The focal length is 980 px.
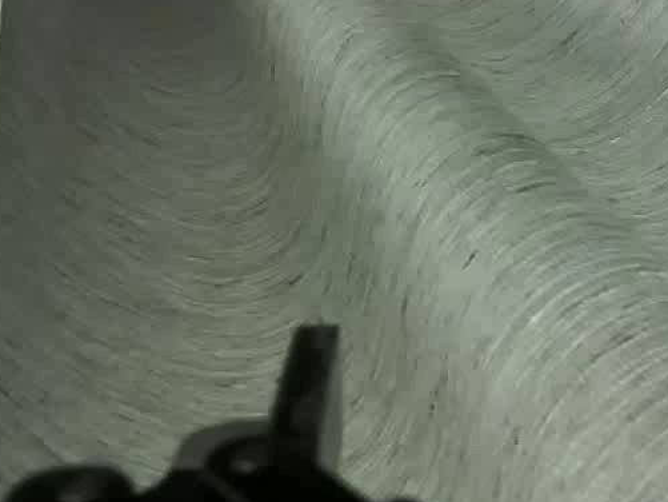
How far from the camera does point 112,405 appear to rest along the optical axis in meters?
0.352

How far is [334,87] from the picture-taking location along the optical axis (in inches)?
18.41

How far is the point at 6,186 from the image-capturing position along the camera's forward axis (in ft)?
1.299

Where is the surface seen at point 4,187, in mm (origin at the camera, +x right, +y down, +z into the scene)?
(-127, -25, 392)

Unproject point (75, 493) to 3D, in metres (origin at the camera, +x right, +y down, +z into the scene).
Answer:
(-0.028, 0.026, 0.110)

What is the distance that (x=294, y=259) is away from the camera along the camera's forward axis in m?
0.471

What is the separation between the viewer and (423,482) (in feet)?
1.004

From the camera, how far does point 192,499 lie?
4.56 inches

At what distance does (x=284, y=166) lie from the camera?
528mm

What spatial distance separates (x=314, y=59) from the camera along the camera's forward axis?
19.87 inches

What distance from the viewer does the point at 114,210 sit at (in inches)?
18.84
